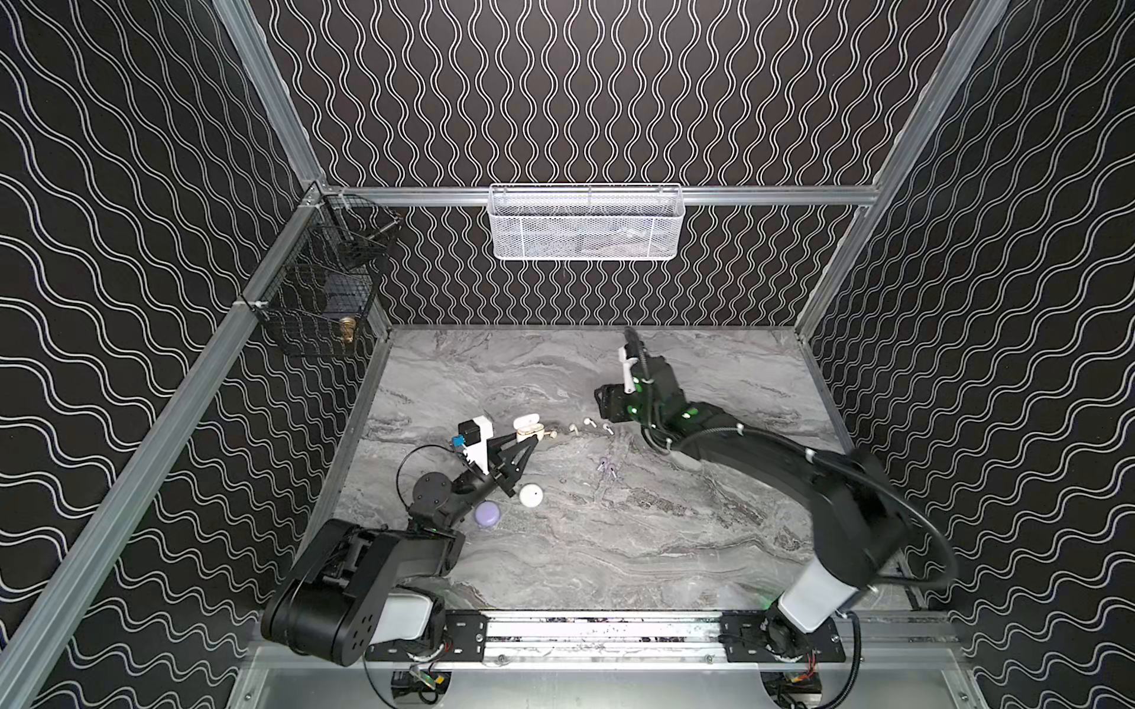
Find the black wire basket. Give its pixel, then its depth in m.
(318, 289), 0.948 m
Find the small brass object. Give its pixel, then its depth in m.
(347, 324), 0.828 m
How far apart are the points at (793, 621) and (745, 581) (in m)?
0.188
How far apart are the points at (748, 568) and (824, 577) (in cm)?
31.9
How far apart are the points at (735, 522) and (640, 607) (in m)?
0.259
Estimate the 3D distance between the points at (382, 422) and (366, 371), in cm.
22.2
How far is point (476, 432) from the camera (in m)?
0.686
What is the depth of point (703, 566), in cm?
84.1
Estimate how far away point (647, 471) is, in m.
0.957
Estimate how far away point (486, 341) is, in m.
1.202
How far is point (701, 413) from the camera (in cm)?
66.6
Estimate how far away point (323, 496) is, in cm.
97.6
